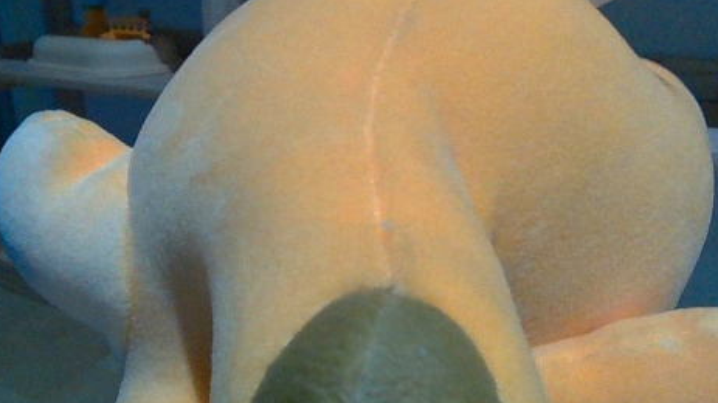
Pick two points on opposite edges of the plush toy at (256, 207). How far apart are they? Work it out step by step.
True span ≈ 14.6 cm
Opposite edges: (8, 207), (711, 207)
Apparent span = 711 − 8 = 703 px
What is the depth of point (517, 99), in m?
0.102
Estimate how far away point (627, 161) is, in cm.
10.7
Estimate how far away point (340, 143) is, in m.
0.079
